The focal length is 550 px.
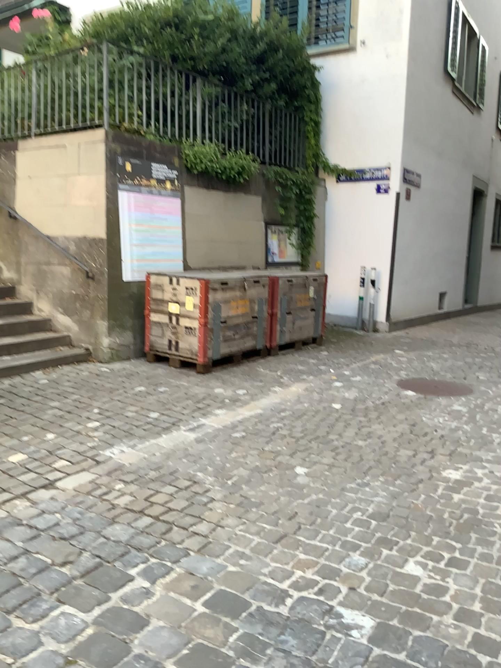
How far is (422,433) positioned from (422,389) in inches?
47.1

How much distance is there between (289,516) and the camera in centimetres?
258

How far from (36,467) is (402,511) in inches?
78.1

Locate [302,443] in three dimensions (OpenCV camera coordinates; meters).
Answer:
(0.34, 0.75, 3.56)

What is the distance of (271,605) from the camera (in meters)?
1.95

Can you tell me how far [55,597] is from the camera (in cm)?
199

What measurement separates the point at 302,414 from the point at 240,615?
91.9 inches

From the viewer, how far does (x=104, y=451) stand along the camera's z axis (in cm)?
337

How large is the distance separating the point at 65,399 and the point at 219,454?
156 cm

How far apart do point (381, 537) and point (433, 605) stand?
18.8 inches

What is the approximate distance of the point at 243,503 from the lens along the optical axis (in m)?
2.71

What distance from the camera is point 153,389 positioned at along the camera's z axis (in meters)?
4.76

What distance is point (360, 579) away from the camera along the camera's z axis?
2.08 metres

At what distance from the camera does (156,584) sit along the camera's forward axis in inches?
81.2

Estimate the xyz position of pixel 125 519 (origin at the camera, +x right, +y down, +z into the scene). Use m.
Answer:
(-0.57, 0.89, 2.55)

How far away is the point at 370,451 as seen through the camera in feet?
11.2

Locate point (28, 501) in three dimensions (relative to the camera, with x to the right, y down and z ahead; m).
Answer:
(-1.09, 0.86, 2.73)
